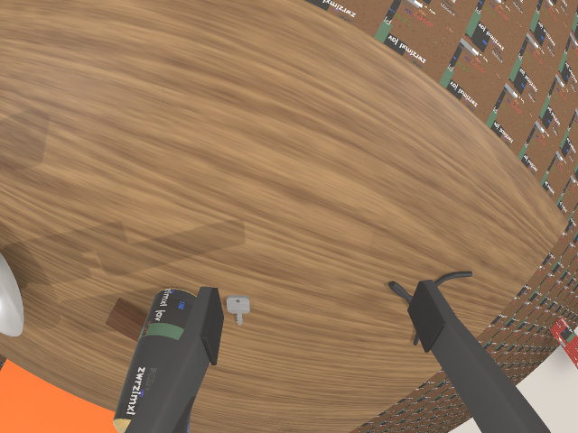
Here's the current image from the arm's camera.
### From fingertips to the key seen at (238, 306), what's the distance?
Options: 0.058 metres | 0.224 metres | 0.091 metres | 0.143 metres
0.143 metres

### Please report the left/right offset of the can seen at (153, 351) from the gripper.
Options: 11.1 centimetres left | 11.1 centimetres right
11.1 centimetres left

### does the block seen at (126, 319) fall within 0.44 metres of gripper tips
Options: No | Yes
Yes

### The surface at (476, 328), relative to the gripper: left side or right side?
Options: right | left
right

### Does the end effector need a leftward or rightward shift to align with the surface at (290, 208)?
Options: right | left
left

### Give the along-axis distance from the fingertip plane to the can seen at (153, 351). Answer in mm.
15 millimetres.

